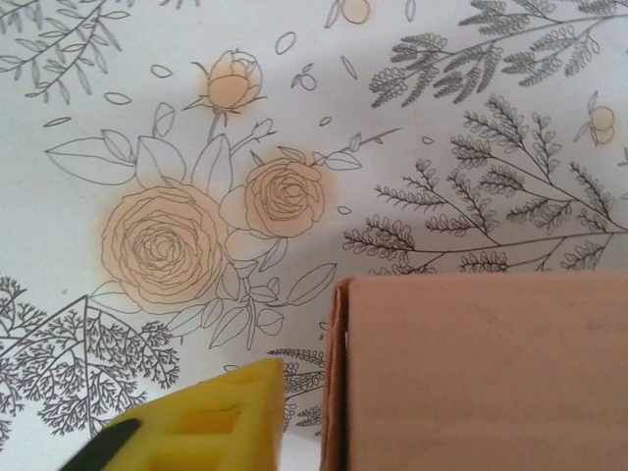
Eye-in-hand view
Prompt: Find the depth of the paper box near <469, 399>.
Options: 16.7 cm | 6.8 cm | 10.7 cm
Response: 6.8 cm

Prompt: What lateral correction lines the TCP up with the paper box near <469, 399>?
Options: left: 2.6 cm | right: 2.6 cm
Response: right: 2.6 cm

